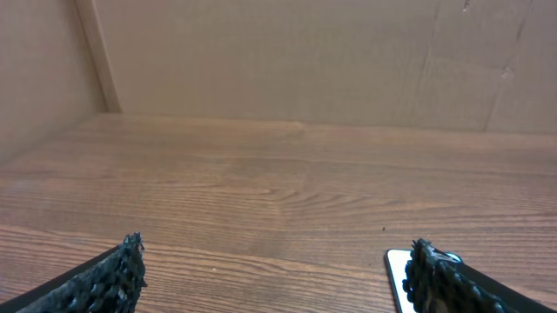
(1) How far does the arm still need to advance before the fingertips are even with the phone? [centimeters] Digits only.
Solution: 15.0
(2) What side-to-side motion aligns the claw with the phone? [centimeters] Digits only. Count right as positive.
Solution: 12.5
